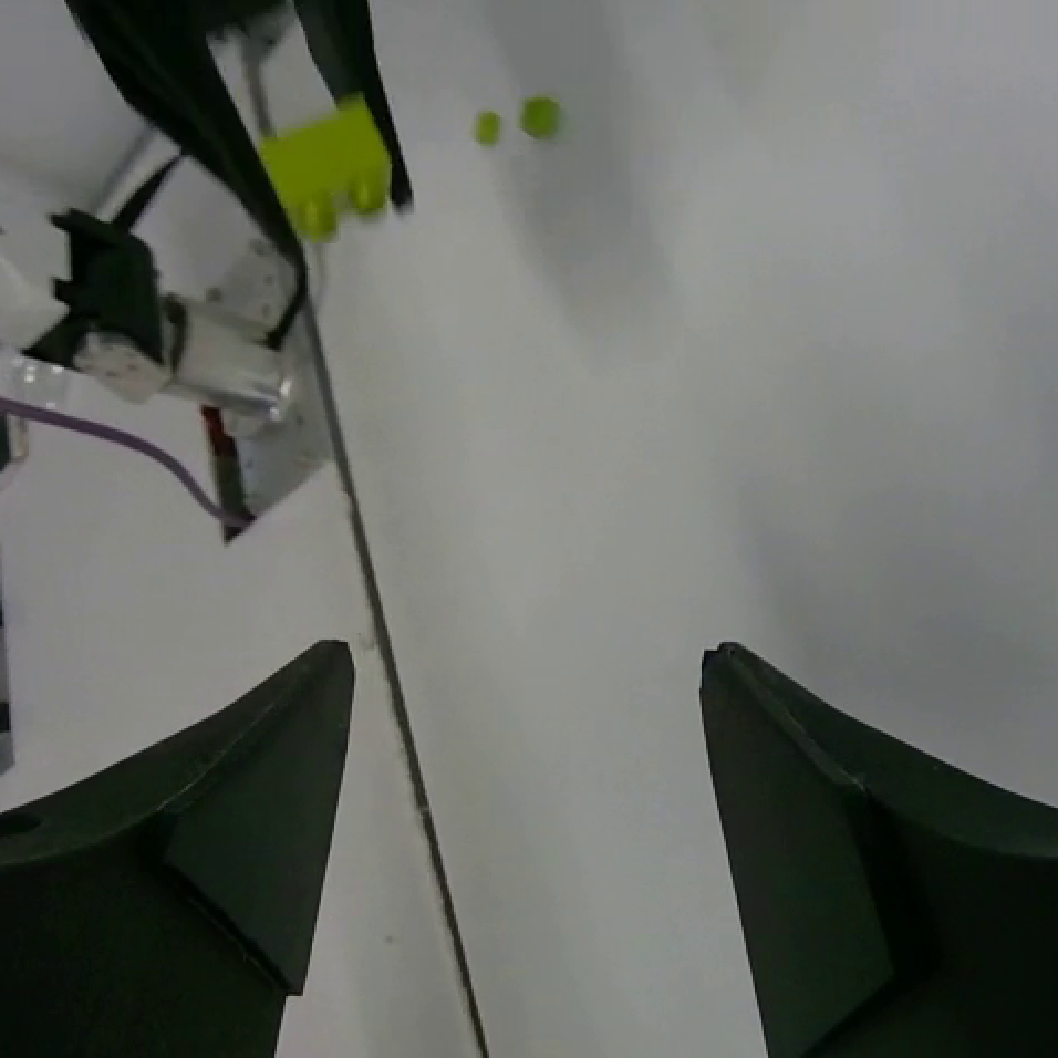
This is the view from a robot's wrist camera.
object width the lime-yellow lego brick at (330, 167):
1.3 inches
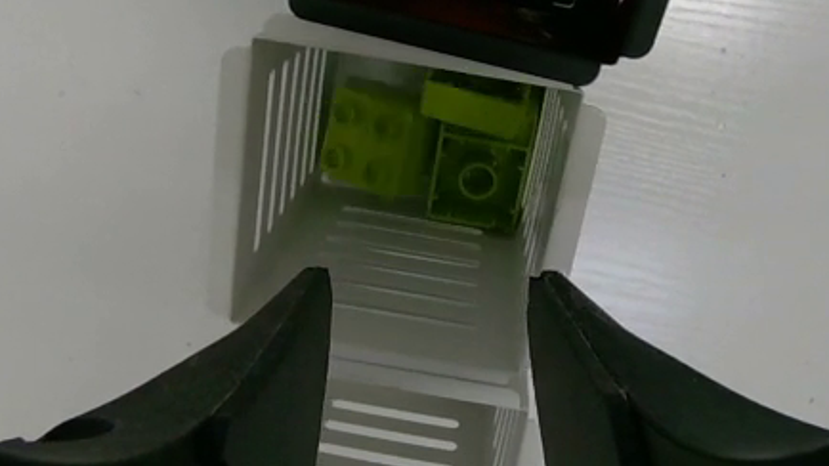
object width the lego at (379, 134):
1.4 inches
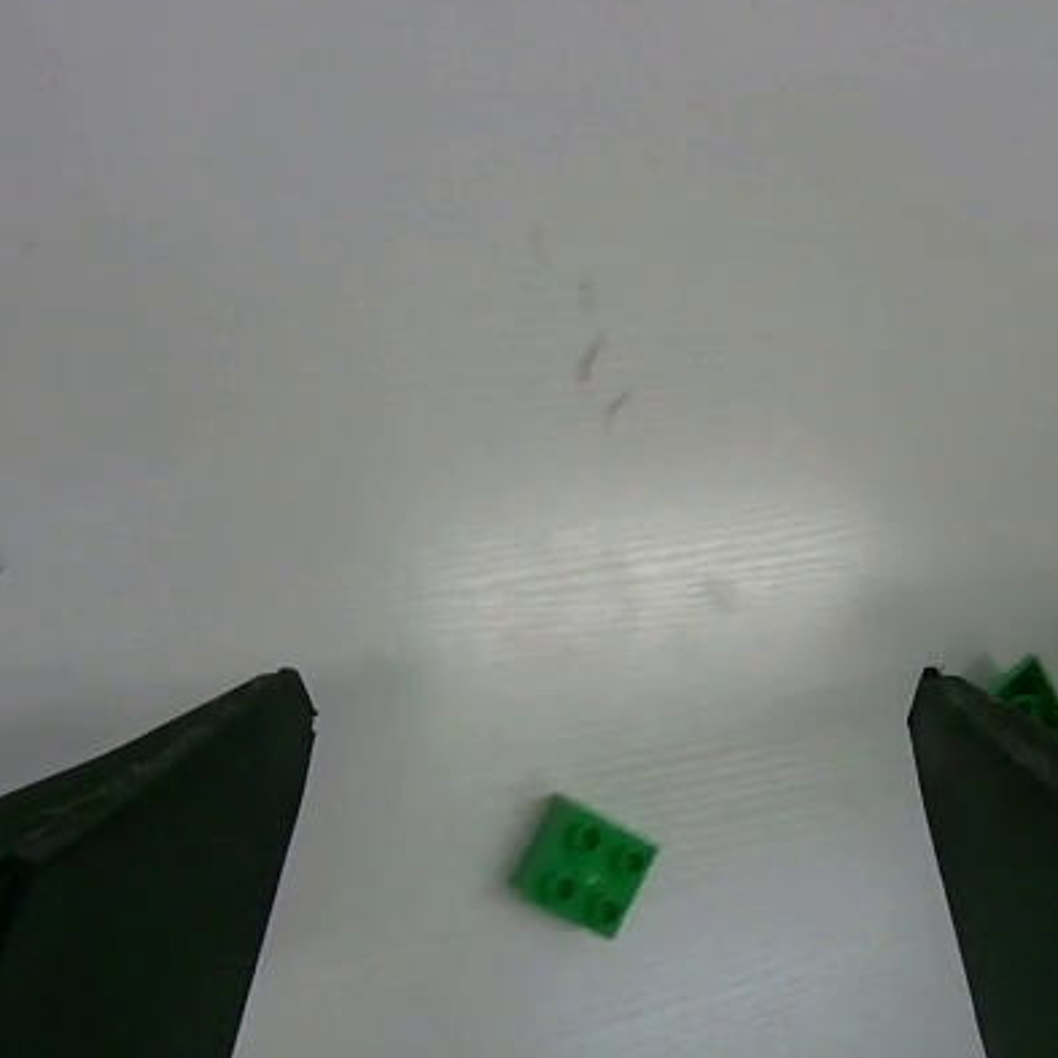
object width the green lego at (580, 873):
1.4 inches
